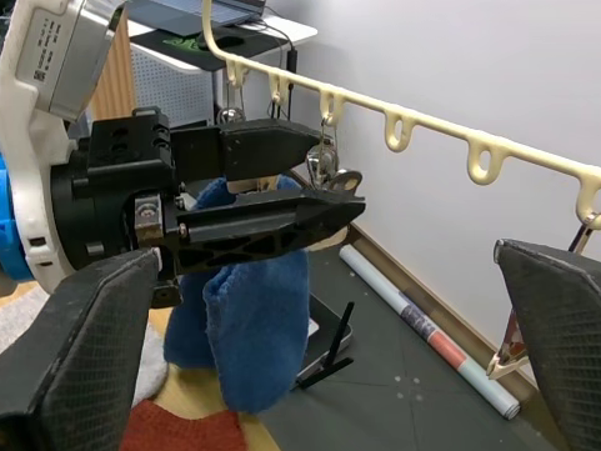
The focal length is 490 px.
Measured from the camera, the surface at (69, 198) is 15.9 cm away.
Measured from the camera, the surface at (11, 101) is 14.3 cm away.
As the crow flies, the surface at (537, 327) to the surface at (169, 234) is 11.0 cm.
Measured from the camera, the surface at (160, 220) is 15.6 cm away.
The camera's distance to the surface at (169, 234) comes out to 15.7 cm.
